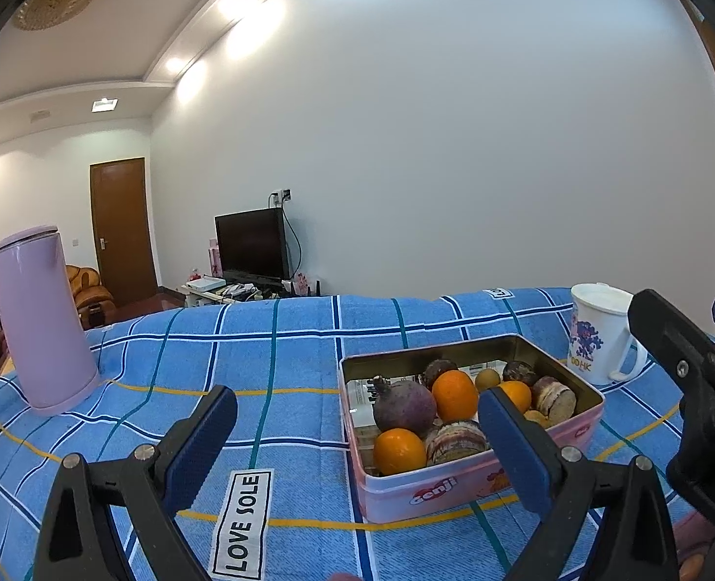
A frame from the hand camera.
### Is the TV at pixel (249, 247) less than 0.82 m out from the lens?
No.

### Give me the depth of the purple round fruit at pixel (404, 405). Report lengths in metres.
I'd estimate 0.209 m.

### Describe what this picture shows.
Black gripper jaws reach over a blue checked cloth where a pink container of mixed round produce sits near a white mug and a lilac flask-like object, with a TV and a door in the room behind.

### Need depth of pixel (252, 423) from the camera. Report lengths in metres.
That's 0.247 m.

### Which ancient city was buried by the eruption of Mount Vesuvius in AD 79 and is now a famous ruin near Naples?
Pompeii

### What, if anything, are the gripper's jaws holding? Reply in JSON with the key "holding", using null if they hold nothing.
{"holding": null}

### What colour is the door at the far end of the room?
The door is dark brown.

